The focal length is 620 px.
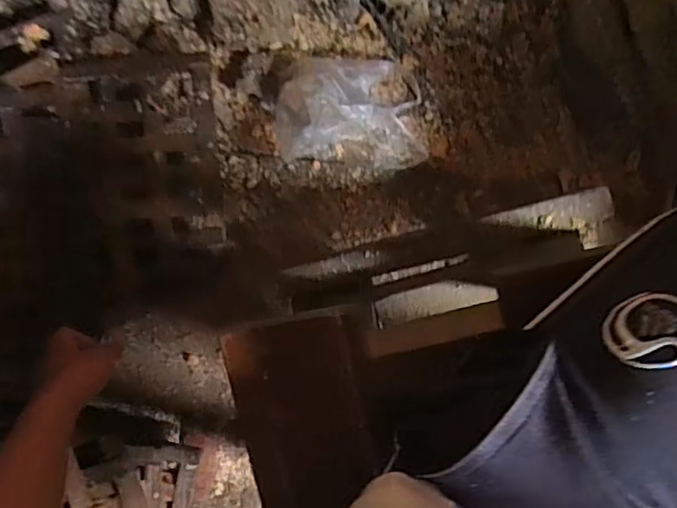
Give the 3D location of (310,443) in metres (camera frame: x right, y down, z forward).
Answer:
(-0.019, 0.131, 0.430)

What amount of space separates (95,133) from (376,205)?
40.8cm

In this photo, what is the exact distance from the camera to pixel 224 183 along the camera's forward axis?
0.900 metres

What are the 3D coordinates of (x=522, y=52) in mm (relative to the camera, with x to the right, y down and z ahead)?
(251, -275, 849)

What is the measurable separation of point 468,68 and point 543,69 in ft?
0.332

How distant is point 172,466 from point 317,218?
0.440 m

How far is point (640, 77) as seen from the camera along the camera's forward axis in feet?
2.735

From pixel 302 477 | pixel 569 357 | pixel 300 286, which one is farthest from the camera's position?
pixel 300 286

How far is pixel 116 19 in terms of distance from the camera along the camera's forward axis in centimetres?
89.9

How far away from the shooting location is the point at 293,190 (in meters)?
0.908

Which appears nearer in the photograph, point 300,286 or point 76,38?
point 300,286

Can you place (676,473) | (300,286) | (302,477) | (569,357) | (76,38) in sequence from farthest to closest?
(76,38), (300,286), (302,477), (569,357), (676,473)

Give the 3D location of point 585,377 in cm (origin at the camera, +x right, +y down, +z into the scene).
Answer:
(11.9, 5.9, 29.9)

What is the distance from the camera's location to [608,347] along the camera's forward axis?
11.90 inches

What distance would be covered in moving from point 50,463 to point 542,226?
552 mm

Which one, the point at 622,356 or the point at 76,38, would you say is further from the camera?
the point at 76,38

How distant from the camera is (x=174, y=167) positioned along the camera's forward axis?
0.871 m

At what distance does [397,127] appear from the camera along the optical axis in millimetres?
879

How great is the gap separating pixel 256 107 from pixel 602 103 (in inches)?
18.99

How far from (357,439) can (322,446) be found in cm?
2.5

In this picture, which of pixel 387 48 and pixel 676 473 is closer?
pixel 676 473

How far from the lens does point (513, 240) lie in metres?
0.755

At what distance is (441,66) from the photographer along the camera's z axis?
0.873 meters
